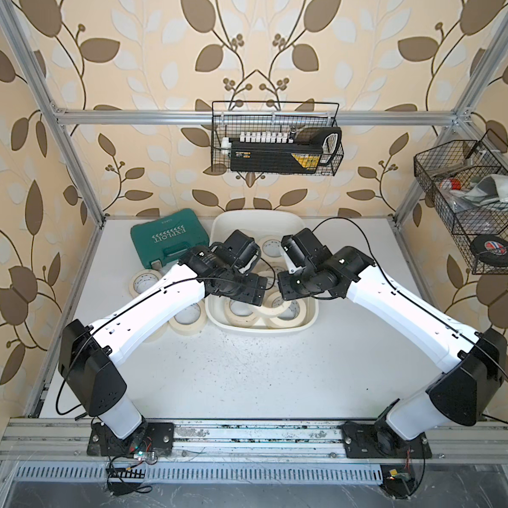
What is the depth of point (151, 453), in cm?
72.1
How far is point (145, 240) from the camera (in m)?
1.12
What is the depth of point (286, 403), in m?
0.82
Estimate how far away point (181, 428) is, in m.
0.77
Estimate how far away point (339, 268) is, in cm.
53.4
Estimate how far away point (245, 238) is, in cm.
59.5
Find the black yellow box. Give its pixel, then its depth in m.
(312, 149), 0.849 m
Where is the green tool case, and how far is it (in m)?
(152, 241), 1.106 m
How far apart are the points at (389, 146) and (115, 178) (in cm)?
94.4
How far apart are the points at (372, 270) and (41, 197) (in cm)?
89.5
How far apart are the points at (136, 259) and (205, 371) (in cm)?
44.9
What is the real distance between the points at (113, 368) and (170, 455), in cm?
44.8
